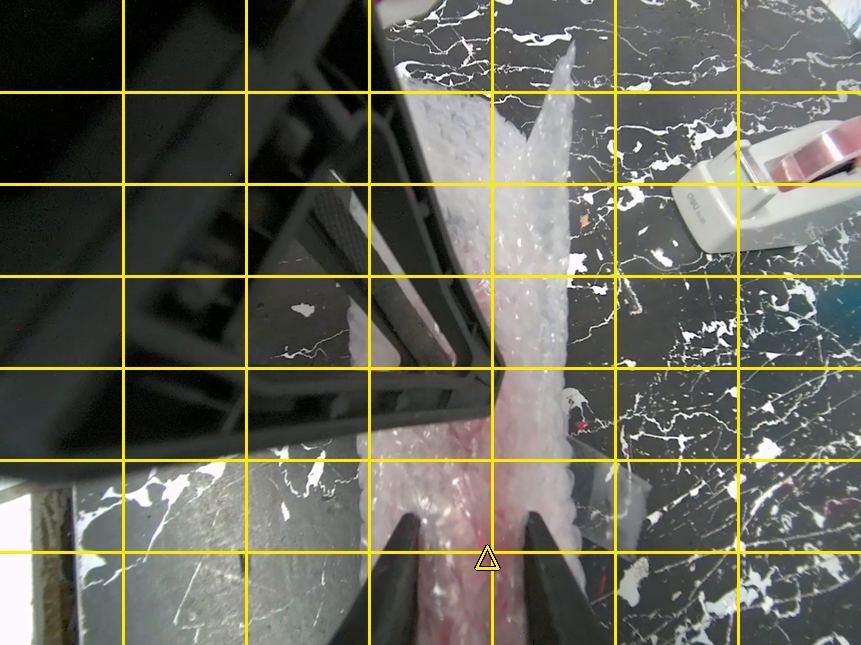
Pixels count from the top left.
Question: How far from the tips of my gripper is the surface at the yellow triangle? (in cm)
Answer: 0.9

